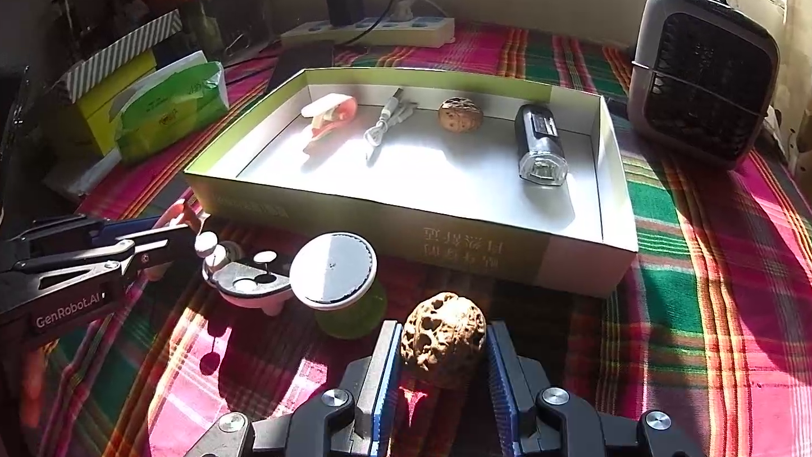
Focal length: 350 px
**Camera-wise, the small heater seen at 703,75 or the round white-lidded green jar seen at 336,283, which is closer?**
round white-lidded green jar

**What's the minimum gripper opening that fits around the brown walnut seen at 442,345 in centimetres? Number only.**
2.7

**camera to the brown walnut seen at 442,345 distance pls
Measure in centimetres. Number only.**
10.3

